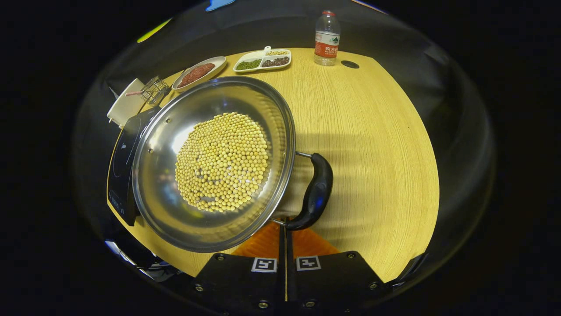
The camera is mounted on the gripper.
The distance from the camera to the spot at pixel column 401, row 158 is 17.5 cm.
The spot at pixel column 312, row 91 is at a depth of 24.4 cm.
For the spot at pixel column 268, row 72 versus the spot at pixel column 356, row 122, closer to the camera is the spot at pixel column 356, row 122.
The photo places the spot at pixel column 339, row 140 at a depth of 20.0 cm.
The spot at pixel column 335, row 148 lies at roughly 19.6 cm from the camera.
